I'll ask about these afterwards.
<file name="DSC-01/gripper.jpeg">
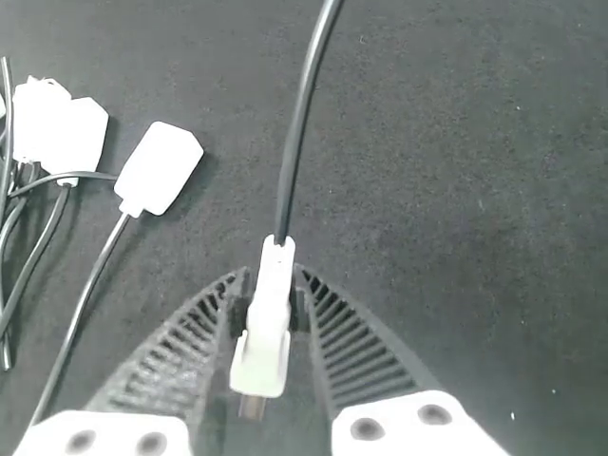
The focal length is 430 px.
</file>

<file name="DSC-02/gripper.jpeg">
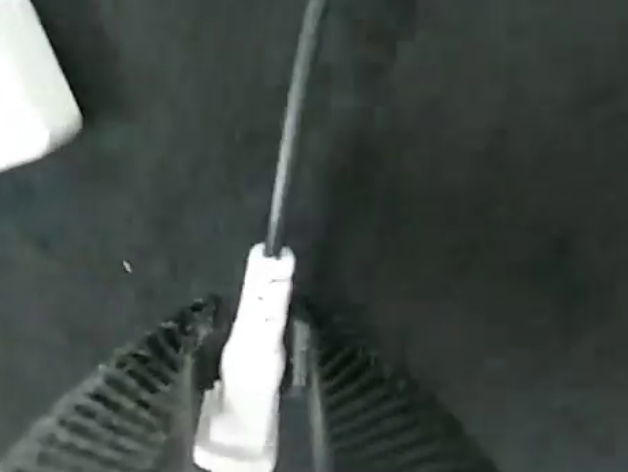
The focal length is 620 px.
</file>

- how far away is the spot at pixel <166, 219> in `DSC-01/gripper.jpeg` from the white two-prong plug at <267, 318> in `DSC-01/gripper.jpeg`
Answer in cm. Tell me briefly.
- My estimate is 14.6 cm.
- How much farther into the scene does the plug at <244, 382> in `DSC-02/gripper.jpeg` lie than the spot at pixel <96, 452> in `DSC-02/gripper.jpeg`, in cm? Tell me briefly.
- 3.4 cm farther.
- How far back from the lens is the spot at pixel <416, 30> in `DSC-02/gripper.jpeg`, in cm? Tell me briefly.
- Somewhere near 11.7 cm.
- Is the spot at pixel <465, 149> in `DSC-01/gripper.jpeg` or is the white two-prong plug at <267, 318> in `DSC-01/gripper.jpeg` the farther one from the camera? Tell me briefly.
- The spot at pixel <465, 149> in `DSC-01/gripper.jpeg` is the more distant one.
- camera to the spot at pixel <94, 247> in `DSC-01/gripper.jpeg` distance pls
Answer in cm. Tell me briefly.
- Around 25.0 cm.
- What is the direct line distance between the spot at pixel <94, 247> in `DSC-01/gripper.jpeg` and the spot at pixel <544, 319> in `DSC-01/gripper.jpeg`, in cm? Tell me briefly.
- It's about 23.3 cm.
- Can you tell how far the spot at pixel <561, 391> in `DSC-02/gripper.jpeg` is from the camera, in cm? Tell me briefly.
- The depth is 15.3 cm.
